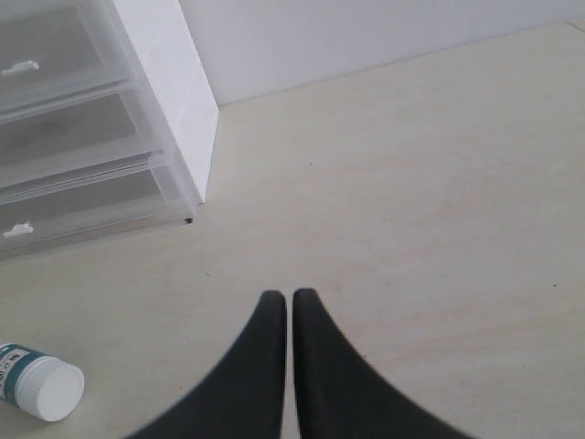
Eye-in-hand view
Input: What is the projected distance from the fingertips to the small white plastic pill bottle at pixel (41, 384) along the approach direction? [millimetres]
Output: 136 millimetres.
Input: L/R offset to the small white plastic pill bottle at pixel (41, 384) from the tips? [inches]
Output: Left by 6 inches.
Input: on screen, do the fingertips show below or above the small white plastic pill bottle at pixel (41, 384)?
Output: Above.
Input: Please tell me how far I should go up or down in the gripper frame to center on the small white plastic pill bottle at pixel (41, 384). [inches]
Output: Down by 6 inches.
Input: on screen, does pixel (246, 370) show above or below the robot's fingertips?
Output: Below.
